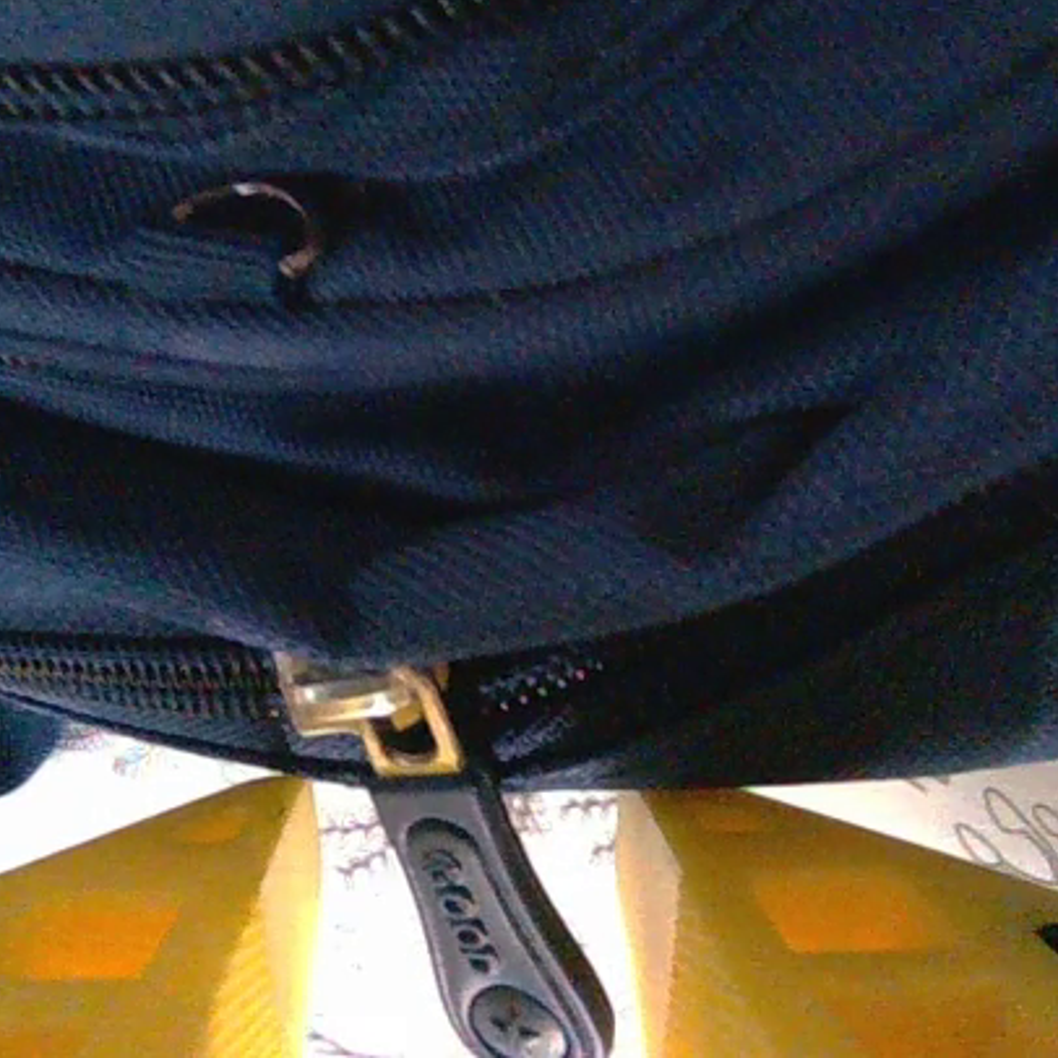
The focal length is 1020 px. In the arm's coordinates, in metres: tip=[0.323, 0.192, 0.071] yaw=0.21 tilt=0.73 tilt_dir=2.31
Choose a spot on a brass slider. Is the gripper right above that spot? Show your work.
Brass slider: pixel (366, 710)
Going straight down, the gripper lands at: (468, 819)
Offset right in the picture ~ 0.002 m
Offset up in the picture ~ 0.012 m
Picture right, in the arm's axes = (cos(yaw), sin(yaw)) = (cos(0.21), sin(0.21)) = (0.978, 0.208)
Picture up, in the arm's axes = (-sin(yaw), cos(yaw)) = (-0.208, 0.978)
Move = offset right * picture right + offset up * picture up = 0.002 * (0.978, 0.208) + 0.012 * (-0.208, 0.978) = (-0.001, 0.012) m
Target = tip + move = (0.323, 0.192) + (-0.001, 0.012) = (0.322, 0.204) m
Distance to move = sqrt((-0.001)**2 + 0.012**2) = 0.012 m
Lined up (within 0.02 m)? 0.012 < 0.02, so yes
